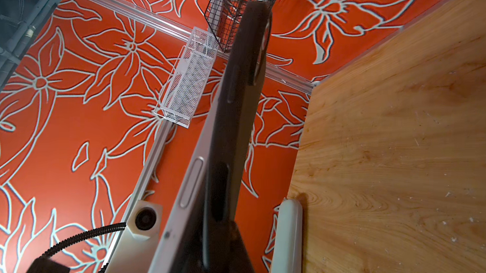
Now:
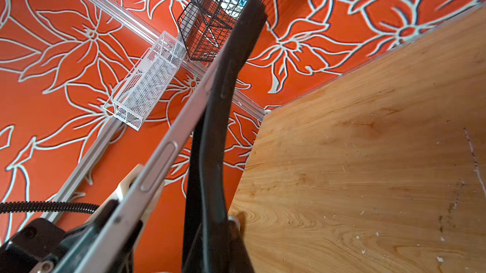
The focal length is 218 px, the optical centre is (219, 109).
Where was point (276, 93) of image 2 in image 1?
[323, 63]
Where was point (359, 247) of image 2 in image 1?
[447, 234]
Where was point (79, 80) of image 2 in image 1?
[129, 91]
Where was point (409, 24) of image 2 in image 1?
out of view
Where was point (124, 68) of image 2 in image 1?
[165, 71]
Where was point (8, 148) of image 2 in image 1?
[88, 161]
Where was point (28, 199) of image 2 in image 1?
[111, 202]
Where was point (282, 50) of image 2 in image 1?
[323, 15]
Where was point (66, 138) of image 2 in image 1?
[129, 145]
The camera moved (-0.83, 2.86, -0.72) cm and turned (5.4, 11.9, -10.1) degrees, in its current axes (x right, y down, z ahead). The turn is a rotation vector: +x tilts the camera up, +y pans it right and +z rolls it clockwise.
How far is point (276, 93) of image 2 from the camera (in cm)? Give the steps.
In image 1: (323, 63)
Lens distortion: small
Corrected for the turn = (323, 63) rotated by (-5.4, -11.9, 10.1) degrees = (275, 100)
Disparity in y = 100 - 93 = 7 px, too small to triangulate
Depth: about 74.4 cm
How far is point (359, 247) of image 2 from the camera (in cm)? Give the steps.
In image 1: (447, 234)
Lens distortion: small, but non-square pixels can throw off triangulation
Depth: about 28.8 cm
